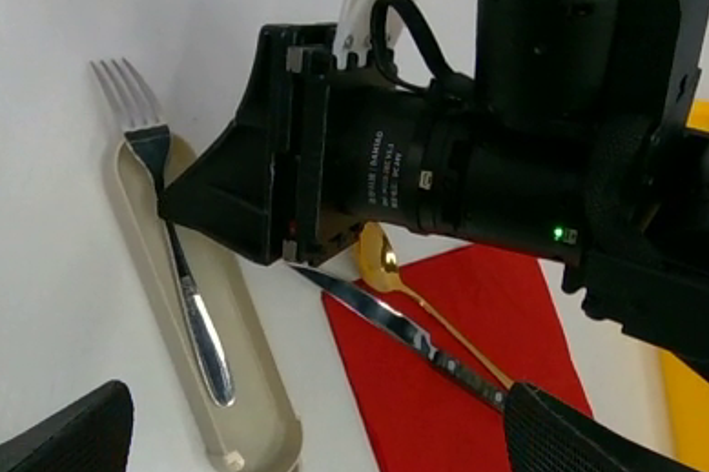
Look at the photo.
Query: Which is nearer the right edge of the frame, the knife seen at (369, 307) or the slim shiny silver metal fork seen at (130, 93)?
Result: The knife.
Query: If you rotated this photo by 180 degrees, would the slim shiny silver metal fork seen at (130, 93) be the lower of the two, compared with the gold spoon seen at (376, 257)?
Result: Yes.
Query: Would panning the wrist camera slightly right bring the slim shiny silver metal fork seen at (130, 93) nearer the image centre?
Result: No.
